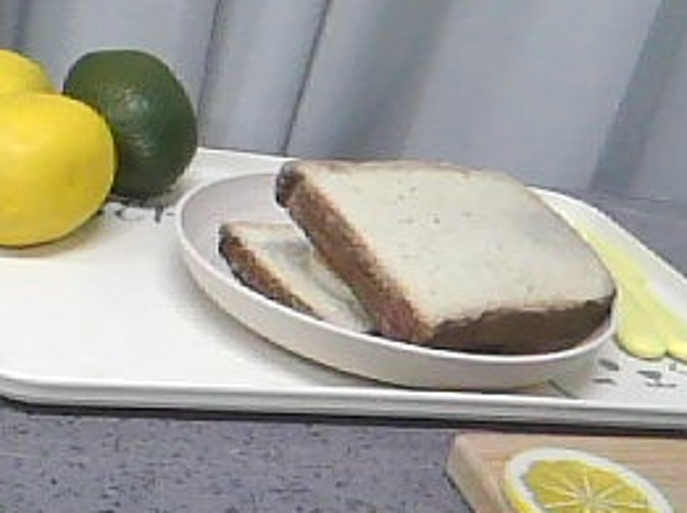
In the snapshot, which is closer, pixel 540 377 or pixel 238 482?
pixel 238 482

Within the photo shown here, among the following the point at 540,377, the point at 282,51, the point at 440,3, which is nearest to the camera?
the point at 540,377

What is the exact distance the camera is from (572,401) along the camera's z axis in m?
0.507

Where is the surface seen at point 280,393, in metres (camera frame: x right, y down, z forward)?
(-0.023, 0.049, 0.462)

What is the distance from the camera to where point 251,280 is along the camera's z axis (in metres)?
0.550

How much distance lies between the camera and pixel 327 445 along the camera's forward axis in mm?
461

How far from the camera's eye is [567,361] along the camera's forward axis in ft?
1.657

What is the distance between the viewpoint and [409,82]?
0.833 metres

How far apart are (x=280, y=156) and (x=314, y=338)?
1.036 feet

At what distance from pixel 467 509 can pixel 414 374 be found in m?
0.064

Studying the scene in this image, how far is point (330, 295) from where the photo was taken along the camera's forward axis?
532 millimetres

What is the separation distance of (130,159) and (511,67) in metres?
0.323

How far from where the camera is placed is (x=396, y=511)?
42.9 centimetres

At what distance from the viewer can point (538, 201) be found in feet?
1.971

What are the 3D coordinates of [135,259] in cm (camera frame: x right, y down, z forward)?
(-9.2, 0.1, 57.0)

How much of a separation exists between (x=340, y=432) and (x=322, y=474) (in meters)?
0.032

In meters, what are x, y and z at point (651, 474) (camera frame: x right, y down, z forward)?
(0.109, 0.078, 0.457)

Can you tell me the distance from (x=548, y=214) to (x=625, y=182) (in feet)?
1.099

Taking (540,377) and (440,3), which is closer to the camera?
(540,377)

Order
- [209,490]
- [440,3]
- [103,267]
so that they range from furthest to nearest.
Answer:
[440,3] → [103,267] → [209,490]

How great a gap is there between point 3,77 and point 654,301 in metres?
0.336

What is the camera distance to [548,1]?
82.5 centimetres

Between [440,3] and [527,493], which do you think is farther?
[440,3]
